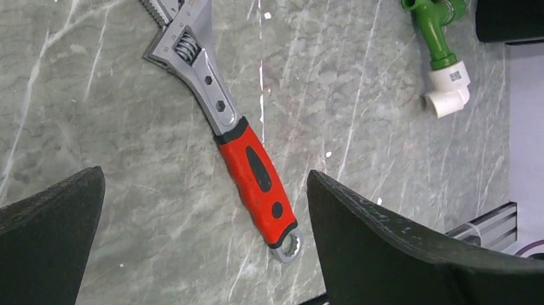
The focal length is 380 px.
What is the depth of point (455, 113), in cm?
52.7
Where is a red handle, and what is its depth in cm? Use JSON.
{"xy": [252, 169], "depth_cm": 28.1}
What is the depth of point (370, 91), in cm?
39.7
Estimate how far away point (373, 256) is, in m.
0.086
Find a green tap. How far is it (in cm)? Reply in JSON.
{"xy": [438, 11], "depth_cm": 42.9}
